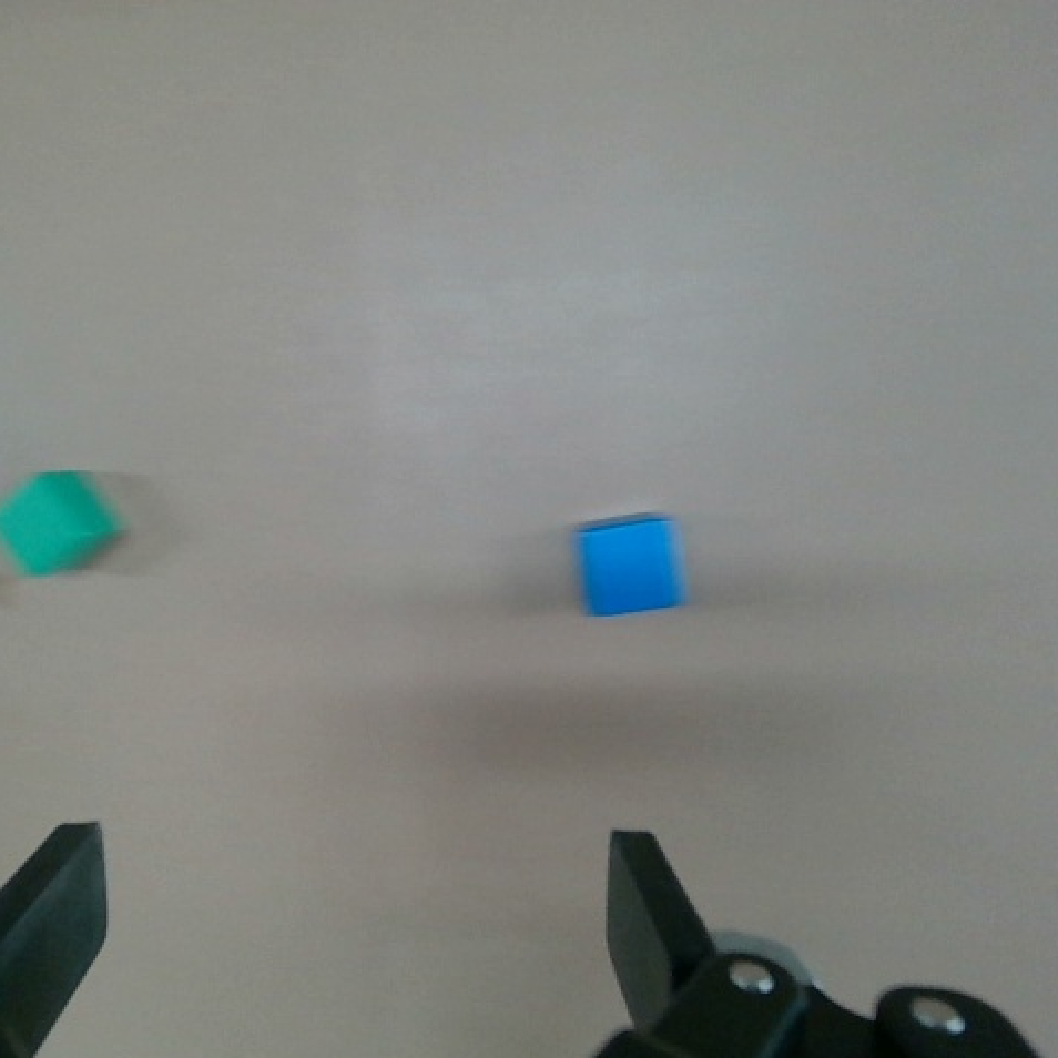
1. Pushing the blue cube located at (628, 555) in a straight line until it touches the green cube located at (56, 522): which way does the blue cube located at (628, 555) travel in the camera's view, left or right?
Left
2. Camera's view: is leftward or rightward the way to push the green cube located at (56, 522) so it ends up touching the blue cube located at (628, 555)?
Rightward
